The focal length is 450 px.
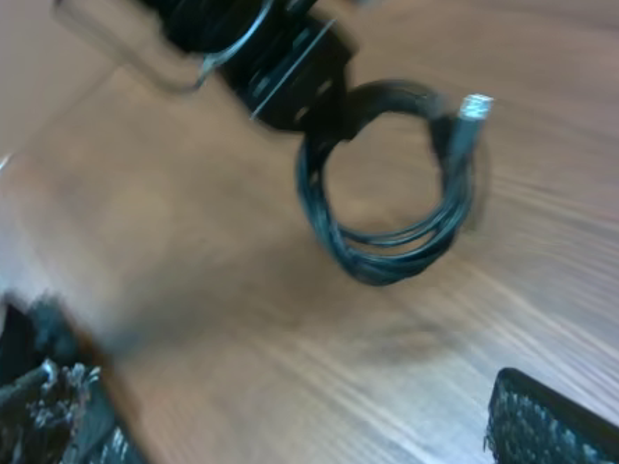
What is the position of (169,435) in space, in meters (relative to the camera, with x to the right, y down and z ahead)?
(-0.148, 0.214, 0.472)

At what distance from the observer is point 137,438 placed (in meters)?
0.480

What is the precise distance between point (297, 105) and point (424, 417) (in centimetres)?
30.2

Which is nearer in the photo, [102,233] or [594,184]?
[594,184]

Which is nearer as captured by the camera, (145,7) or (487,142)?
(145,7)

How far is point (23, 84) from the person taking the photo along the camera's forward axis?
0.818 metres

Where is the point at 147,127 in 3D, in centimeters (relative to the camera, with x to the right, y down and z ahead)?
(-28.4, -18.2, 77.2)

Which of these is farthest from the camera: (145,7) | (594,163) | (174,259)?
(174,259)

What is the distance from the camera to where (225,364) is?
0.493 metres

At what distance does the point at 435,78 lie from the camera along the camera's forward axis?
2.019 feet

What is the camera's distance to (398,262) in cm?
31.4

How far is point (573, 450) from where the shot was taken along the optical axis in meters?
0.071

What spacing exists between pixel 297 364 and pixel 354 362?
0.196 ft

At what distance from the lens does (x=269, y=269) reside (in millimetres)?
539

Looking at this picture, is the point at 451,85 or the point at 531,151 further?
the point at 451,85

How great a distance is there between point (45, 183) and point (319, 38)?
2.413 ft

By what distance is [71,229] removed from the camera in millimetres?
695

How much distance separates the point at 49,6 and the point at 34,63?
0.353 ft

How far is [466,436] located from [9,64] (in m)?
0.919

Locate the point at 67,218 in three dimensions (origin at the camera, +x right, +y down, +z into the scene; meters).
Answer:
(-0.393, -0.023, 0.714)

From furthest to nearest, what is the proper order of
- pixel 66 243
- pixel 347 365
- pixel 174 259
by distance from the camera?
pixel 66 243 → pixel 174 259 → pixel 347 365

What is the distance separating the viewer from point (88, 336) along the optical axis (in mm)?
573

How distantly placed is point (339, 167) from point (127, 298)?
0.326 m
